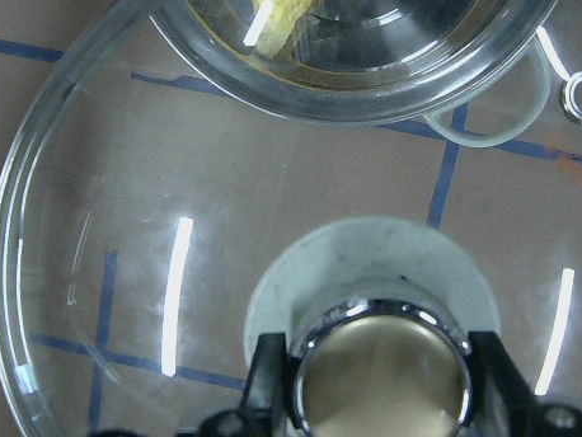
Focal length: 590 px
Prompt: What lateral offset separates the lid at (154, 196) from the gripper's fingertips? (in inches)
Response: It comes to 5.9 in to the left.

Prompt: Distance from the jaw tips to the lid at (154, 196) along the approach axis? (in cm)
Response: The lid at (154, 196): 29.5 cm.

